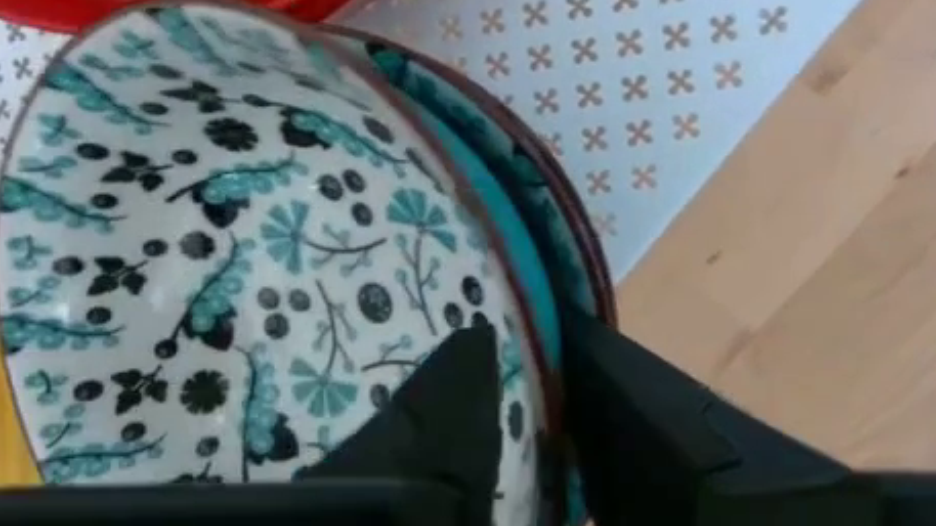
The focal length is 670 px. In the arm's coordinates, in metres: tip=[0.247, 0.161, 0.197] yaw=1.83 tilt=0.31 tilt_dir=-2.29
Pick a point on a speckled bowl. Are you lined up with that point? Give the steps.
Speckled bowl: pixel (252, 246)
Where the gripper would land: (562, 217)
Offset right in the picture ≈ -0.065 m
Offset up in the picture ≈ 0.009 m (measured in the arm's xy plane; from this camera angle, the point appears below the landing spot)
Picture right, in the arm's axes = (cos(yaw), sin(yaw)) = (cos(1.83), sin(1.83)) = (-0.256, 0.967)
Picture up, in the arm's axes = (-sin(yaw), cos(yaw)) = (-0.967, -0.256)
Move = offset right * picture right + offset up * picture up = -0.065 * (-0.256, 0.967) + 0.009 * (-0.967, -0.256) = (0.008, -0.065) m
Goal = tip + move = (0.247, 0.161) + (0.008, -0.065) = (0.255, 0.096) m
Distance to move = sqrt(0.008^2 + (-0.065)^2) = 0.065 m
Lined up (within 0.02 m)? 0.065 >= 0.02, so no
